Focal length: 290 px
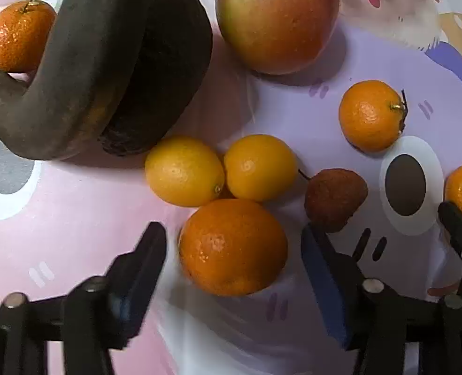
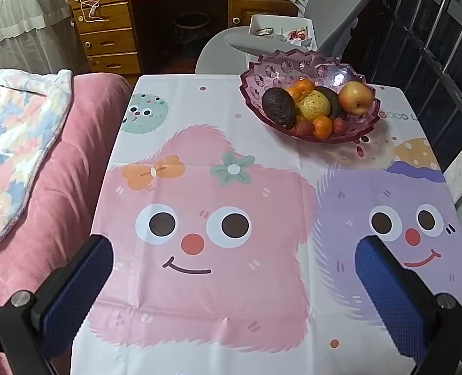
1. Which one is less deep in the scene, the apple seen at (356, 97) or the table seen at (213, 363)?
Weighing the apple seen at (356, 97) against the table seen at (213, 363) for camera distance, the nearer is the table.
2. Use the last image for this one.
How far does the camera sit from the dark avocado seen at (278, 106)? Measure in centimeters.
The distance from the camera to the dark avocado seen at (278, 106) is 46 centimeters.
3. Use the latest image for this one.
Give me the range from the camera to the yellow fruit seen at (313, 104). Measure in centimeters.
The range from the camera to the yellow fruit seen at (313, 104) is 48 centimeters.
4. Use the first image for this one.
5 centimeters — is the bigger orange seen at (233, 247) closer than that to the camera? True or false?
false
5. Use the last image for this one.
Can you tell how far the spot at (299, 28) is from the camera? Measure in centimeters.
The spot at (299, 28) sits 100 centimeters from the camera.
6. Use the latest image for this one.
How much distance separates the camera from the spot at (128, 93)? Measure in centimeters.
Relative to the camera, the spot at (128, 93) sits at a depth of 87 centimeters.
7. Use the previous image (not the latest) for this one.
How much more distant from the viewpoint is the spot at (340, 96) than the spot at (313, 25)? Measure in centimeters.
The depth gap between the spot at (313, 25) and the farther spot at (340, 96) is 5 centimeters.
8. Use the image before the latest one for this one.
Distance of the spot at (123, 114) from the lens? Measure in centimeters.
The camera sees the spot at (123, 114) at a depth of 10 centimeters.
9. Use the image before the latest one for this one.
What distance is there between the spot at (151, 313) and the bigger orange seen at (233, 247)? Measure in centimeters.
A string stretched from the spot at (151, 313) to the bigger orange seen at (233, 247) would measure 7 centimeters.
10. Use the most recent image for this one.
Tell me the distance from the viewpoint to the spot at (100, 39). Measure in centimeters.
The image puts the spot at (100, 39) at a depth of 128 centimeters.
